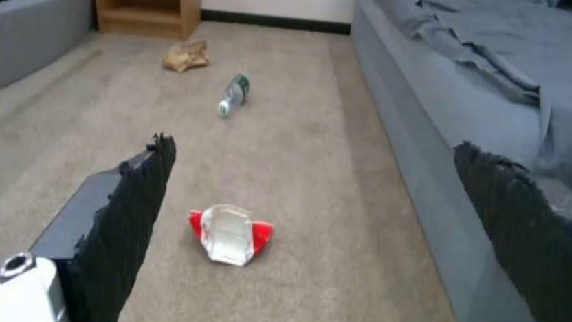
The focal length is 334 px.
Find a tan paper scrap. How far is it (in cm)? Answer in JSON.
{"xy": [185, 56], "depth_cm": 128.3}
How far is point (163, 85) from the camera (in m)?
1.17
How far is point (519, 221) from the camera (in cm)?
9.0
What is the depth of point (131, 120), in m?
0.97
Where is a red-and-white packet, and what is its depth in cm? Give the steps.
Position in the image: (230, 235)
Opposite edges: (189, 215), (260, 251)
Size in pixels = sqrt((260 - 189)^2 + (251 - 215)^2) = 80 px
Actual size ≈ 14.5 cm
Depth = focal length * actual size / size in pixels = 334 * 14.5 / 80 = 60.5 cm
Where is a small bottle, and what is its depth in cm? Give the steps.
Position in the image: (234, 95)
Opposite edges: (224, 116), (245, 76)
Size in pixels = sqrt((245 - 224)^2 + (116 - 76)^2) = 45 px
Actual size ≈ 14.1 cm
Depth = focal length * actual size / size in pixels = 334 * 14.1 / 45 = 104.7 cm
